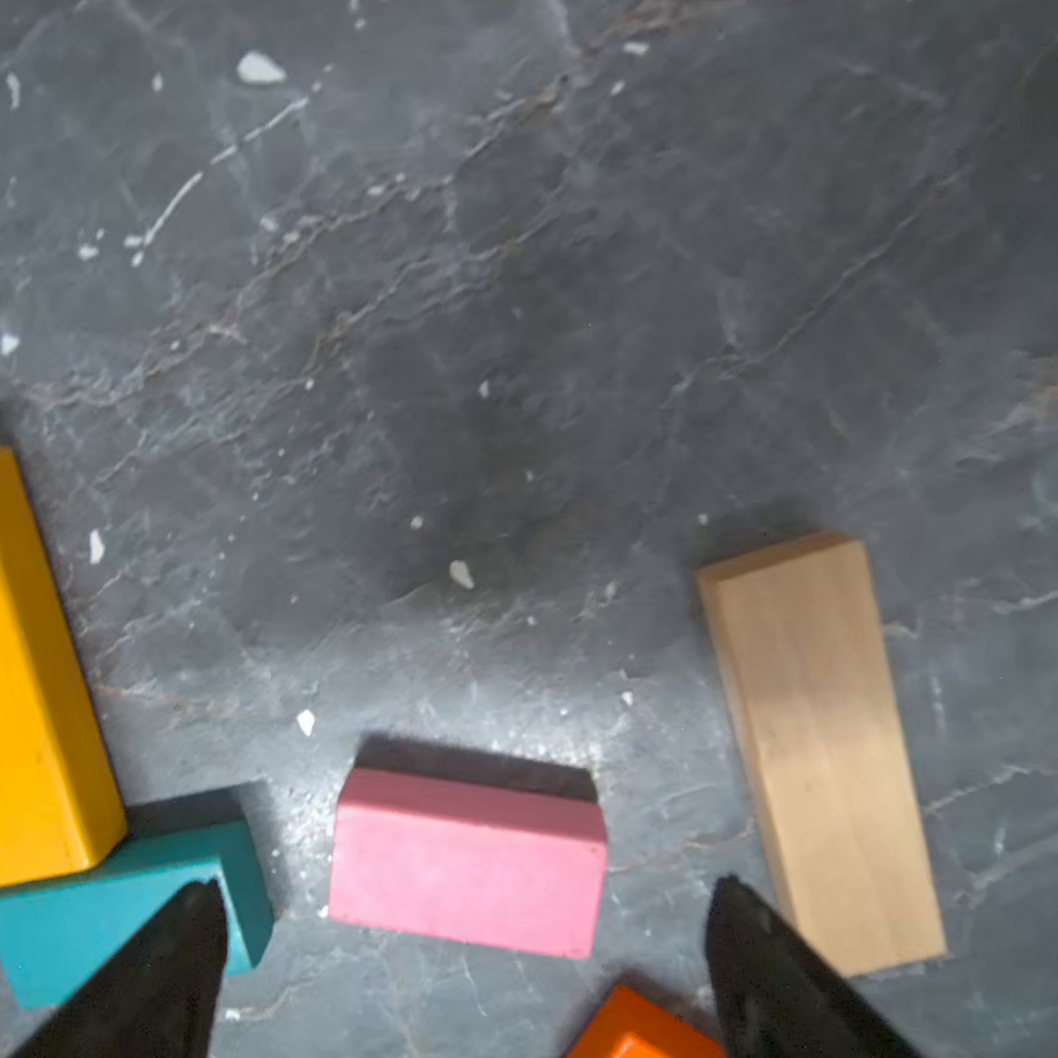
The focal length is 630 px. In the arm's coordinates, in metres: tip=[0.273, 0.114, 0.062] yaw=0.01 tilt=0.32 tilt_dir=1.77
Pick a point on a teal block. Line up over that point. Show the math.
Teal block: pixel (64, 922)
Where the gripper would land: (502, 744)
Gap right in the image ≈ -0.099 m
Gap up in the image ≈ -0.037 m
Image right, in the arm's axes = (cos(yaw), sin(yaw)) = (cos(0.01), sin(0.01)) = (1.000, 0.010)
Image up, in the arm's axes = (-sin(yaw), cos(yaw)) = (-0.010, 1.000)
Move = gap right × image right + gap up × image up = -0.099 × (1.000, 0.010) + (-0.037) × (-0.010, 1.000) = (-0.099, -0.038) m
Target = tip + move = (0.273, 0.114) + (-0.099, -0.038) = (0.174, 0.076) m
Distance to move = √((-0.099)² + (-0.038)²) = 0.106 m
Lined up already (within 0.02 m)? 0.106 ≥ 0.02, so no
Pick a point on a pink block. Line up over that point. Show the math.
Pink block: pixel (474, 864)
Where the gripper would land: (502, 744)
Gap right in the image ≈ -0.005 m
Gap up in the image ≈ -0.020 m
Image right, in the arm's axes = (cos(yaw), sin(yaw)) = (cos(0.01), sin(0.01)) = (1.000, 0.010)
Image up, in the arm's axes = (-sin(yaw), cos(yaw)) = (-0.010, 1.000)
Move = gap right × image right + gap up × image up = -0.005 × (1.000, 0.010) + (-0.020) × (-0.010, 1.000) = (-0.005, -0.020) m
Target = tip + move = (0.273, 0.114) + (-0.005, -0.020) = (0.268, 0.094) m
Distance to move = √((-0.005)² + (-0.020)²) = 0.021 m
Lined up already (within 0.02 m)? 0.021 ≥ 0.02, so no
